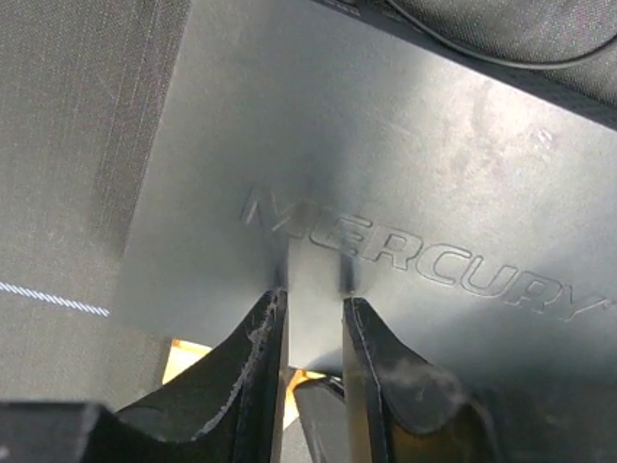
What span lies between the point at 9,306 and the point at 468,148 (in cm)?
15.1

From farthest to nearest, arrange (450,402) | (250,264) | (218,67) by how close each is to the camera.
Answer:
(250,264) → (218,67) → (450,402)

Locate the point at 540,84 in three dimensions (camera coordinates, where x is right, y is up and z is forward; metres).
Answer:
(0.056, 0.035, 0.135)

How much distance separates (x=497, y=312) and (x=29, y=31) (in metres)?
0.141

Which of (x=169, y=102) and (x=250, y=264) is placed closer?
(x=169, y=102)

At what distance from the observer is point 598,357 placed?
17.1cm

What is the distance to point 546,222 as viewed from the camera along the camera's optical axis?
0.142m

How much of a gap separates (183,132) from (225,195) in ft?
0.058

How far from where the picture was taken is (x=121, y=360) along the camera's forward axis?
201 mm

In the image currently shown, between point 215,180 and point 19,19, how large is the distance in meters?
0.061

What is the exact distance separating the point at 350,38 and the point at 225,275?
67 millimetres

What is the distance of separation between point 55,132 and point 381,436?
0.421ft

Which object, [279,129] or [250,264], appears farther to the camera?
[250,264]

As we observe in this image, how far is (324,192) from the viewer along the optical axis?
13.6cm

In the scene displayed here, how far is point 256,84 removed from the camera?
12.1 cm

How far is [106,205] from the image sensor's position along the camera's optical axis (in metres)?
0.166

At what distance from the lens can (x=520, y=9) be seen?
138 millimetres

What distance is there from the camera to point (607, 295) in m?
0.156

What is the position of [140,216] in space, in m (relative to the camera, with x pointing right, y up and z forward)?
(-0.040, 0.003, 0.139)

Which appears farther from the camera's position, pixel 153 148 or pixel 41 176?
pixel 41 176

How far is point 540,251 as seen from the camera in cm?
14.7

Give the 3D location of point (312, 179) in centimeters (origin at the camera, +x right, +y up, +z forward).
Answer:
(0.1, 1.2, 13.4)

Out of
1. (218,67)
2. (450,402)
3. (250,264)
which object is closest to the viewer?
(450,402)
